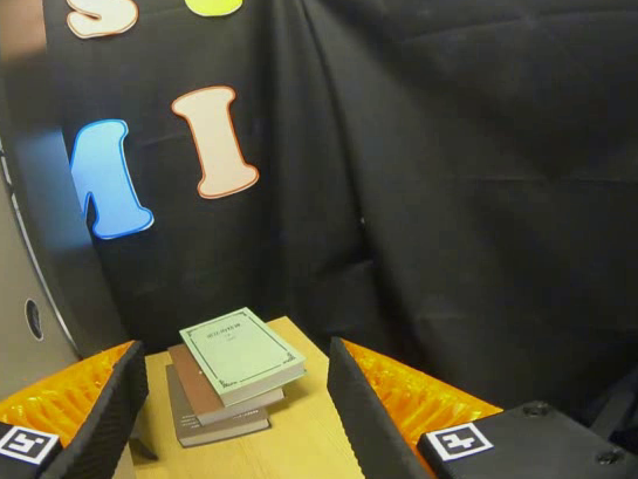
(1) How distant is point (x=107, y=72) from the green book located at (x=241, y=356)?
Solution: 28.3 inches
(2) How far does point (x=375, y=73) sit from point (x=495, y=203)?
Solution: 16.1 inches
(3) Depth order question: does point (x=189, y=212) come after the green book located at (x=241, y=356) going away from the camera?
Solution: yes
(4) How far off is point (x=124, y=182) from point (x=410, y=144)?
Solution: 24.4 inches
